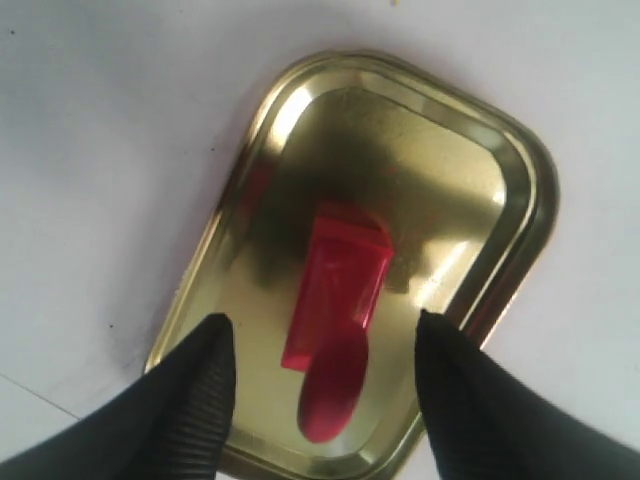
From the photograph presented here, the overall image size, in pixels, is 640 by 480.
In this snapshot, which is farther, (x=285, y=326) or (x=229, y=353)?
(x=285, y=326)

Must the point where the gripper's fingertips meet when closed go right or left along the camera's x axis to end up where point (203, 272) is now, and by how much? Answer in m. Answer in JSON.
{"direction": "left", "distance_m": 0.036}

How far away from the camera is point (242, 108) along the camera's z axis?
0.137 metres

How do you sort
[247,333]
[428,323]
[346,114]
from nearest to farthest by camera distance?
[428,323] → [346,114] → [247,333]

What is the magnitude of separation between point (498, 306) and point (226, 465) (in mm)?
102

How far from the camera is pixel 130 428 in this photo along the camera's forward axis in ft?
0.235

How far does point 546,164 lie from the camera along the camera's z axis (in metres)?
0.134

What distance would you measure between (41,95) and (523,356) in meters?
0.161

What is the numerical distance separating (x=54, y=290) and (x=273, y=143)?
85mm

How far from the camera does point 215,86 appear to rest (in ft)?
0.446

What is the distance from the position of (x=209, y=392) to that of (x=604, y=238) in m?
0.115

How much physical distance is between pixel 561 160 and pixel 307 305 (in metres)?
0.080

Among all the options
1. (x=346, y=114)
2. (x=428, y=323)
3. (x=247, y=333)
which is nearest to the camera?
(x=428, y=323)

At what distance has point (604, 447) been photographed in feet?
0.217

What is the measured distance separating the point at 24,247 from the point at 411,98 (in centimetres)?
12.4

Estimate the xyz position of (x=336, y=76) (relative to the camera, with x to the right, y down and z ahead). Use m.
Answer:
(0.005, -0.038, 0.131)

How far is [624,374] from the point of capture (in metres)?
0.153

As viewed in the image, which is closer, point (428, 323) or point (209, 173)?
point (428, 323)

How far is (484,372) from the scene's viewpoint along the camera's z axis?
0.088 metres

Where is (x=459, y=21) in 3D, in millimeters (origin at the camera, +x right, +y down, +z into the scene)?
(36, -50, 127)

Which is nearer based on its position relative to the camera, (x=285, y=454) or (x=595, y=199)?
(x=595, y=199)

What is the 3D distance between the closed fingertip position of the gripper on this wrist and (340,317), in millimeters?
8

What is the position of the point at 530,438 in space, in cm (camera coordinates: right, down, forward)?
(2.9, 3.0, 6.8)

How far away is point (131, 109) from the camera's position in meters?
0.139

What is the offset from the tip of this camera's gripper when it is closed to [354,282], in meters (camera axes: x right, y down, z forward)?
(0.008, -0.015, 0.009)

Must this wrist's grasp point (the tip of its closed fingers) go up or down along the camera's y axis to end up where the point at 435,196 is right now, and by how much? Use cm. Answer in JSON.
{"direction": "up", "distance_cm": 3.8}

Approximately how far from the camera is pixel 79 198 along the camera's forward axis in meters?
0.148
